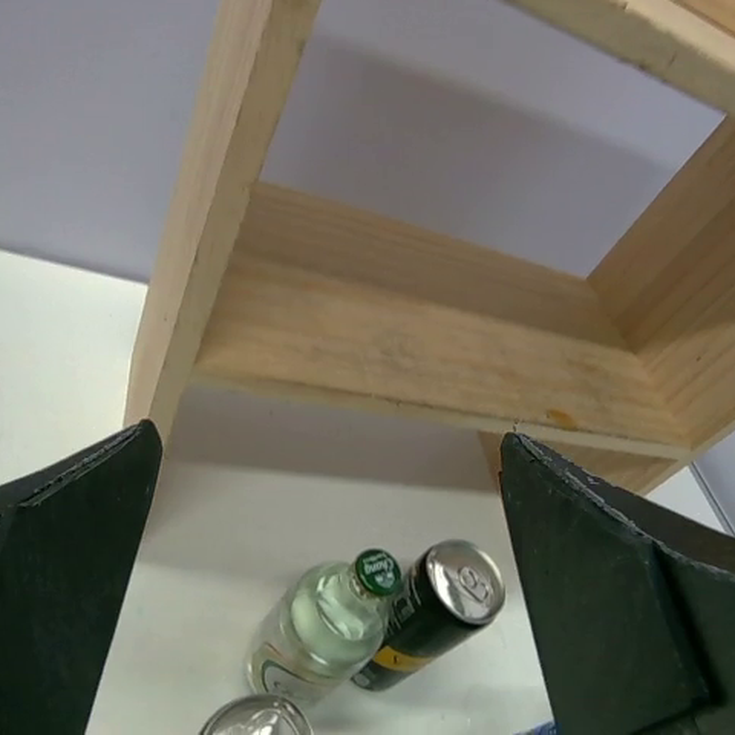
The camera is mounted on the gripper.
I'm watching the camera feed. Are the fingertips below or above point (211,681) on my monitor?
The fingertips appear above point (211,681) in the image.

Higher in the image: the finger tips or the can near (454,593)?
The finger tips are higher in the image.

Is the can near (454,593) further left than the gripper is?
no

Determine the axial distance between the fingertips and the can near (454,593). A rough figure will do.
I'd say 0.05 m.

